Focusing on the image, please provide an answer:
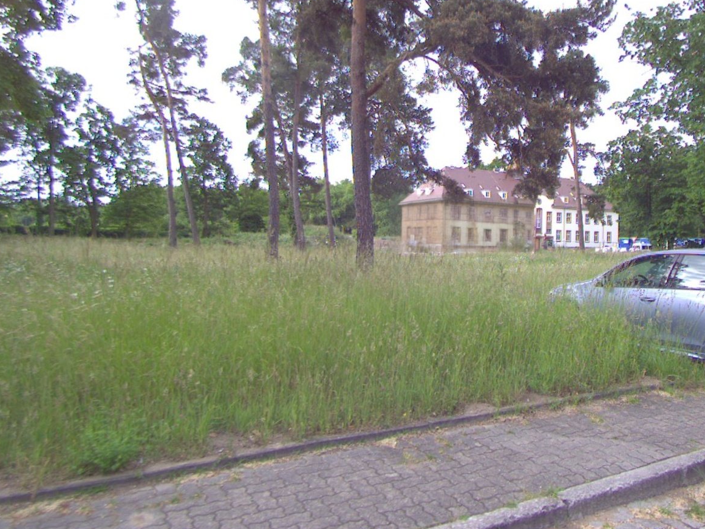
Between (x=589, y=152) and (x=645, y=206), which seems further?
(x=645, y=206)

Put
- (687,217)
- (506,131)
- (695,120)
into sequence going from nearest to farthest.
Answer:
1. (506,131)
2. (695,120)
3. (687,217)

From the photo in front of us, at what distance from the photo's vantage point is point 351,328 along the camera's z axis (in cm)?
517

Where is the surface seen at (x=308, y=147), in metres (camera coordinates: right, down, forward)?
(-3.79, -10.00, 53.40)

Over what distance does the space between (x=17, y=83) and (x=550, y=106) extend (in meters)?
15.3

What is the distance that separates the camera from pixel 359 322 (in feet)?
17.9

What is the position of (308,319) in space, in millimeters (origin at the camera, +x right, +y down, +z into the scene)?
(-342, 425, 4959)

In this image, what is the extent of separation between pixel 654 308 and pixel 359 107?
978cm

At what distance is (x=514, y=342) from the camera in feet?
19.1

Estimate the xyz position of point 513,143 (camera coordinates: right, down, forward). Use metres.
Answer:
(3.50, -2.53, 12.58)

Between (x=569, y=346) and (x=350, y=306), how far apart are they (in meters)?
2.24

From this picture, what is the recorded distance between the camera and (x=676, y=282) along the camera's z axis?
691cm

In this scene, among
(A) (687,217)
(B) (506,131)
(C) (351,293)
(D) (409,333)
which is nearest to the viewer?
(D) (409,333)

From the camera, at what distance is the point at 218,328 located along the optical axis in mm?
4839

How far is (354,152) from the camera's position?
14.9 meters

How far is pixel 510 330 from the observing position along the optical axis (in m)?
5.86

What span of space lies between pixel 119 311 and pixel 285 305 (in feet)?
4.26

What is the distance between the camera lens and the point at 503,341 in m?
5.74

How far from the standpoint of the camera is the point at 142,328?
5.00 metres

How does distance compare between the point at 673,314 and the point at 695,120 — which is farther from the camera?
the point at 695,120

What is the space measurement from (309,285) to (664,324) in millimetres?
4014

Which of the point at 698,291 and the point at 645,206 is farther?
the point at 645,206

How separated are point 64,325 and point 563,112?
7.79m
